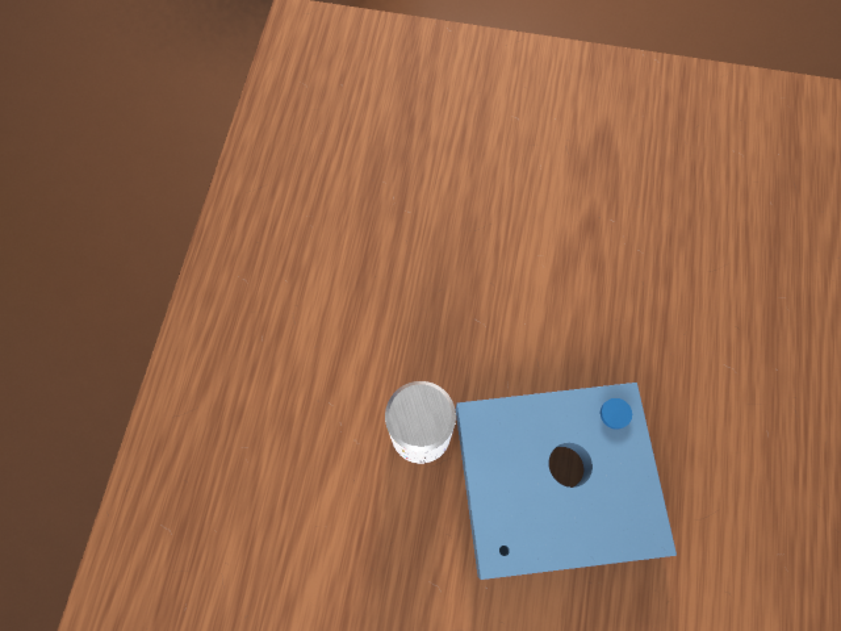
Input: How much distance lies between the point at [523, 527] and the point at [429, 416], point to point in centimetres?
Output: 16 cm
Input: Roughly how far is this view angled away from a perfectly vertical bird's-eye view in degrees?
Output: 19 degrees
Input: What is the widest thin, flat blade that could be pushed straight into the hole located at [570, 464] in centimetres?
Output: 5 cm
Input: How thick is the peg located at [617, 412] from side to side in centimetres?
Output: 3 cm
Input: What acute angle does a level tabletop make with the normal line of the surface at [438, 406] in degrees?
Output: 90 degrees
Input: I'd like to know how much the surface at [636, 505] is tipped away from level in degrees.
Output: 0 degrees
